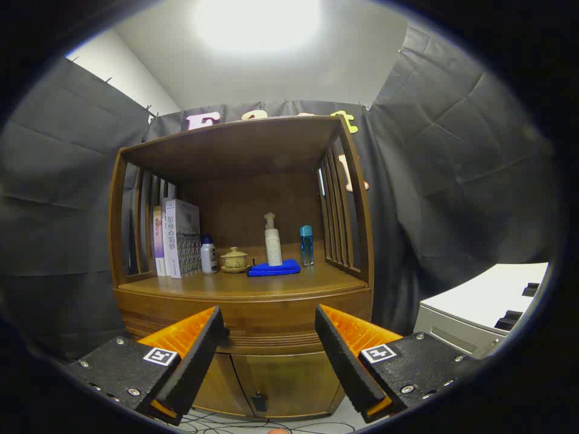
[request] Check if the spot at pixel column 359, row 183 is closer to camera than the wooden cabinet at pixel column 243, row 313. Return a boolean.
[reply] false
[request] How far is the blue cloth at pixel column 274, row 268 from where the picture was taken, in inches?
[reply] 19.5 inches
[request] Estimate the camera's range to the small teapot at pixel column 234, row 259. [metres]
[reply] 0.528 metres
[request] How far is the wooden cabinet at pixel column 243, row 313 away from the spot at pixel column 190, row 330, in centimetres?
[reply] 21.0 centimetres
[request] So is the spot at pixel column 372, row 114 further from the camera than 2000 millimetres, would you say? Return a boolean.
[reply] false
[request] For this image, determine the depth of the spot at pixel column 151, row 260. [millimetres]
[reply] 450 millimetres
